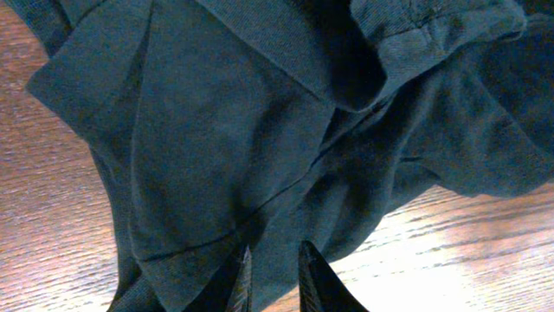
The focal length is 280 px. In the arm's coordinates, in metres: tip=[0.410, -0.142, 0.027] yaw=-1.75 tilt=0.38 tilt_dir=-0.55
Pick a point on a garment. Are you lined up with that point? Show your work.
Garment: pixel (272, 116)
Where the gripper would land: (265, 224)
Gap right in the image ~ 0.002 m
Gap up in the image ~ 0.048 m
Image right, in the arm's axes = (cos(yaw), sin(yaw)) = (cos(-1.75), sin(-1.75)) = (-0.178, -0.984)
Image up, in the arm's axes = (-sin(yaw), cos(yaw)) = (0.984, -0.178)
Move = gap right * image right + gap up * image up = 0.002 * (-0.178, -0.984) + 0.048 * (0.984, -0.178) = (0.047, -0.011) m
Goal = tip + move = (0.410, -0.142) + (0.047, -0.011) = (0.457, -0.153) m
Distance to move = sqrt(0.047**2 + (-0.011)**2) = 0.048 m
Lined up (within 0.02 m)? 0.048 >= 0.02, so no
